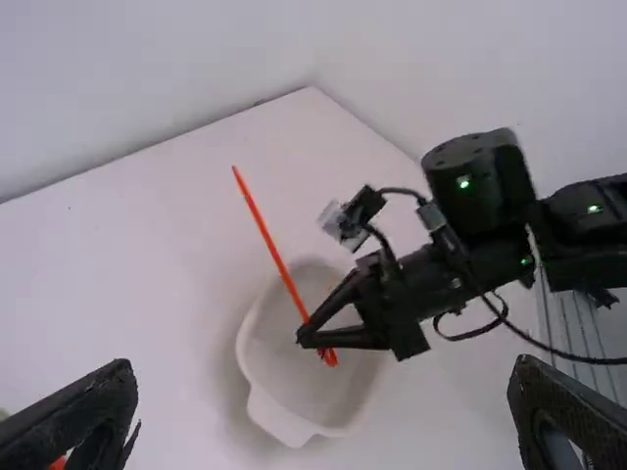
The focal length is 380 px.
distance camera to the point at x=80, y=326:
32.0 cm
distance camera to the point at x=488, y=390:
51.2 cm
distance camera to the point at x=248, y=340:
36.4 cm
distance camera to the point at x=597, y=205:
25.5 cm
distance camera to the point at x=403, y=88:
86.5 cm
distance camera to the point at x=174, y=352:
34.4 cm
